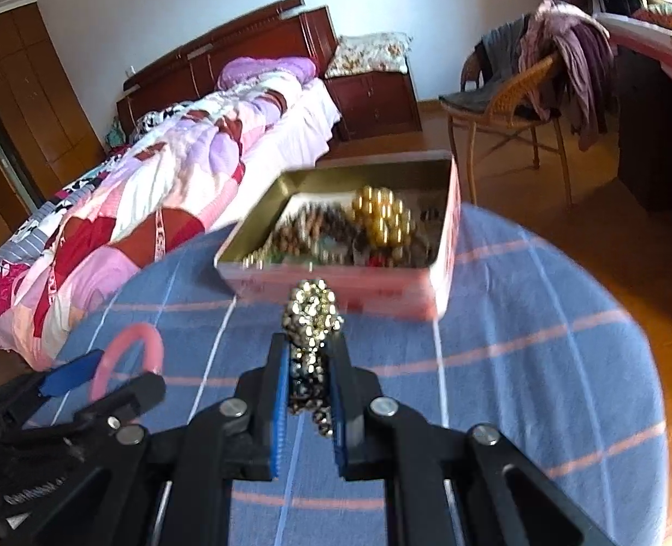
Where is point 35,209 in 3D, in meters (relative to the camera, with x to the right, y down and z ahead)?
(-2.795, -0.569, 2.151)

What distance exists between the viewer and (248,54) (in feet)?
6.21

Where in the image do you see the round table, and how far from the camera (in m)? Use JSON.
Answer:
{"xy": [560, 378], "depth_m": 0.164}

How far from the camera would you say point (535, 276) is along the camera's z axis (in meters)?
0.22

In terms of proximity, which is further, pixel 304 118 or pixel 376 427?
pixel 304 118

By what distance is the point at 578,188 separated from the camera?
114.6cm

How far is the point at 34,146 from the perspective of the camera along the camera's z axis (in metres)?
1.98

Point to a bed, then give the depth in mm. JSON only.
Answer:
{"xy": [161, 192], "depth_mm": 814}

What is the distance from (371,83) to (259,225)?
6.034 feet

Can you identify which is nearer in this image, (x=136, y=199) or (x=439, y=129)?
(x=136, y=199)

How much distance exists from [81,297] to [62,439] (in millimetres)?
630

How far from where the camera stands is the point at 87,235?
0.76 m

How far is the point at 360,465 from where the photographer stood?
0.210 feet

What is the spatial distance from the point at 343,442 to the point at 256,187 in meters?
1.06

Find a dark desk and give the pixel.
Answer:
(669, 127)

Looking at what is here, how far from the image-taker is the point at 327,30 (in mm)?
1730

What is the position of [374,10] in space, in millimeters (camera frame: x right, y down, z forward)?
(310, -1743, 1729)

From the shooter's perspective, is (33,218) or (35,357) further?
(33,218)

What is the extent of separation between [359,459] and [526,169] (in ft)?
5.46

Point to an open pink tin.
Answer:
(341, 288)

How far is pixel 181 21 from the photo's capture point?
1.88m
